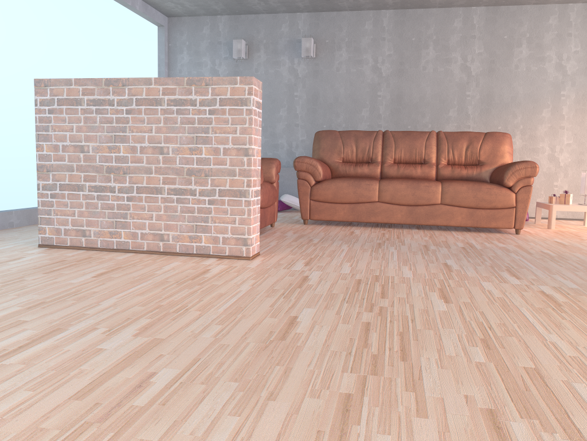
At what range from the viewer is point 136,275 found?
2.51 m

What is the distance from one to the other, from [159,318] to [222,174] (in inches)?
51.4

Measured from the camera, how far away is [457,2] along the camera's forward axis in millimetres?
5849

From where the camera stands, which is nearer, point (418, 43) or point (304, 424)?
point (304, 424)

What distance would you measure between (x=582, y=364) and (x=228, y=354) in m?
1.04

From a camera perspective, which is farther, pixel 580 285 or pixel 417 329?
pixel 580 285

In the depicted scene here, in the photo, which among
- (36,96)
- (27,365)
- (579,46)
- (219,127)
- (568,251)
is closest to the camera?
(27,365)

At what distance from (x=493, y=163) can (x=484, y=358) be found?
400 cm

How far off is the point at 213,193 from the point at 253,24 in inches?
167

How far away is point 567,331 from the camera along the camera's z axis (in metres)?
1.80

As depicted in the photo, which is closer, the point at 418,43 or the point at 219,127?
the point at 219,127

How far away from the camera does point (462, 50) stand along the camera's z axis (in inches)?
239

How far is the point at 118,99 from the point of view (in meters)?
3.06

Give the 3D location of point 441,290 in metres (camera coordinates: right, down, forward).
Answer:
(0.69, 0.32, 2.37)

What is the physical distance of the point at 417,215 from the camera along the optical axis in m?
4.65

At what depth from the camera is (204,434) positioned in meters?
1.05

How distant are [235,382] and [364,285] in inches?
48.4

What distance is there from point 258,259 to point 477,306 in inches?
53.1

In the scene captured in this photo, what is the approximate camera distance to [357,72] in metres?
6.32

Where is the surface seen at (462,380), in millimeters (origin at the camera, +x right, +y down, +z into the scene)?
(449, 426, 1353)

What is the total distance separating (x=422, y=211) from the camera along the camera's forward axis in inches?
183

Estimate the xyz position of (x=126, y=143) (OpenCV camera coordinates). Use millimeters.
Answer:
(-1012, -463, 3078)

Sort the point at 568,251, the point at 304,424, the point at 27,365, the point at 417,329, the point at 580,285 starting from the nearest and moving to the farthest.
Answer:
the point at 304,424 → the point at 27,365 → the point at 417,329 → the point at 580,285 → the point at 568,251
